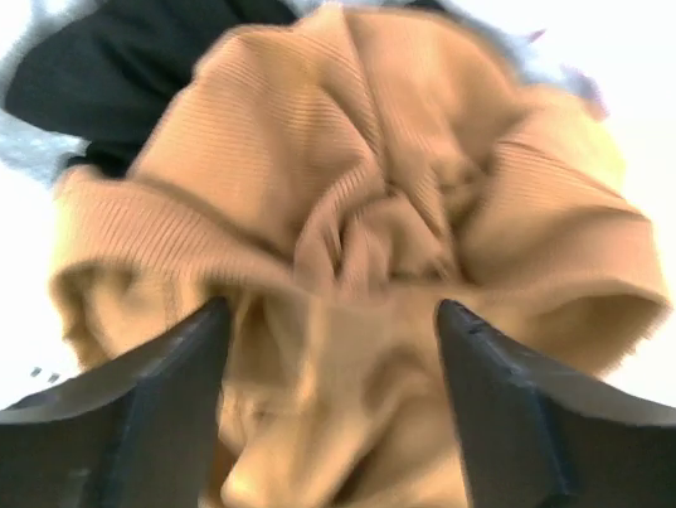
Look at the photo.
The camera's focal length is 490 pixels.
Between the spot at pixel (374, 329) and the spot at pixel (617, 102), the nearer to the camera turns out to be the spot at pixel (374, 329).
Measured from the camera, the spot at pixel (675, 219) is 11.0 inches away.
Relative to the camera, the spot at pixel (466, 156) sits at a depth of 6.5 inches.
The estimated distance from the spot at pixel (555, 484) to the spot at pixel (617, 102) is 10.1 inches.
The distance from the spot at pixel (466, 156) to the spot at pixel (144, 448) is 5.1 inches.
